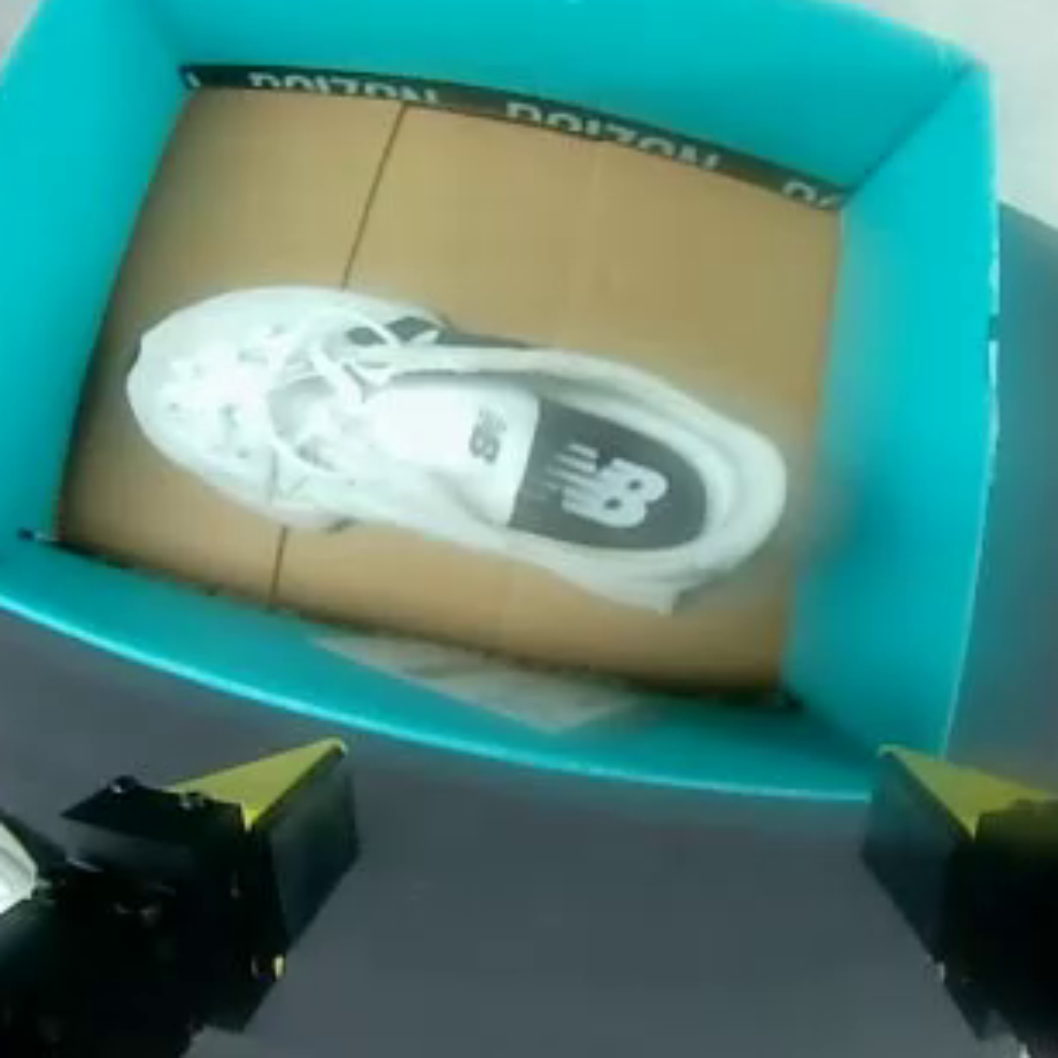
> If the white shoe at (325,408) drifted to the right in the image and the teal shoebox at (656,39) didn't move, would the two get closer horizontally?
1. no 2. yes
2
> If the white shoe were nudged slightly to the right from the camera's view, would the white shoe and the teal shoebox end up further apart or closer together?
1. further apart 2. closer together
2
